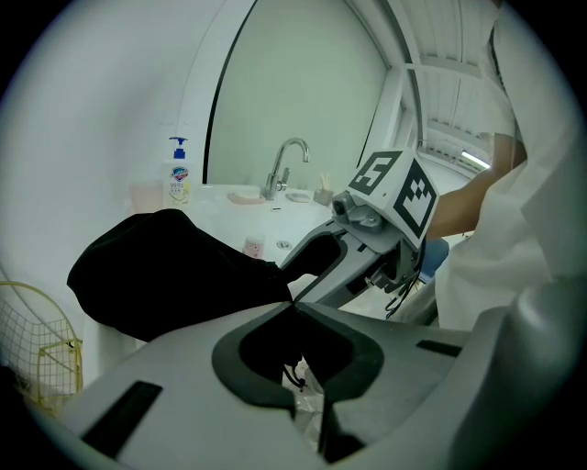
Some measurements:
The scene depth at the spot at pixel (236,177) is 63cm.
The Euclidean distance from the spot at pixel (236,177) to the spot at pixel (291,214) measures 33cm.
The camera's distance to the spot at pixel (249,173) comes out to 67cm.
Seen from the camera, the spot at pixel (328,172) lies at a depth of 110cm.
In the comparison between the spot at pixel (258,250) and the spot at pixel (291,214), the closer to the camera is the spot at pixel (258,250).
